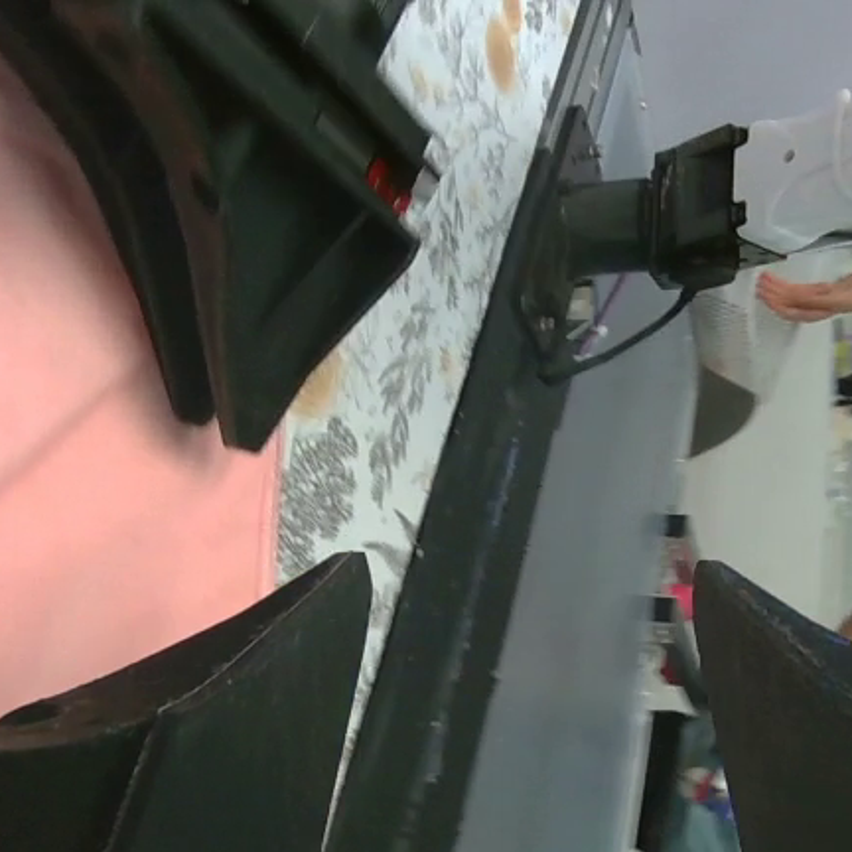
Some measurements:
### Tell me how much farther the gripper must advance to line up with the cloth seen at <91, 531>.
3.8 cm.

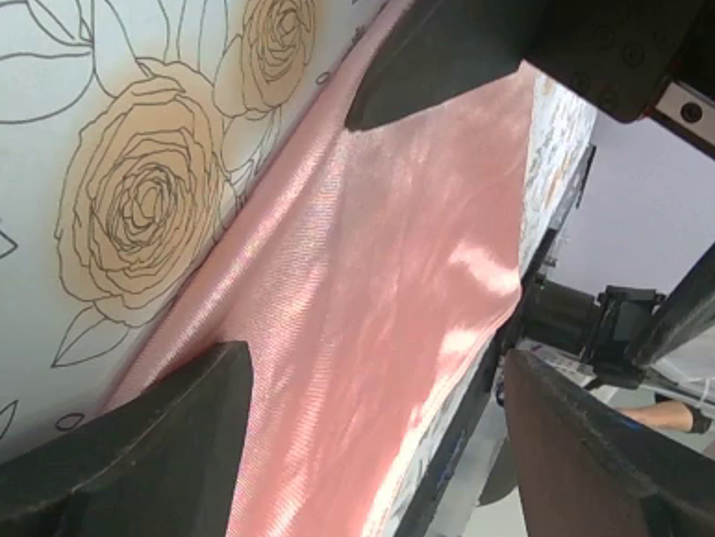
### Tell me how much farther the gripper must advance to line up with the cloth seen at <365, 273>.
5.7 cm.

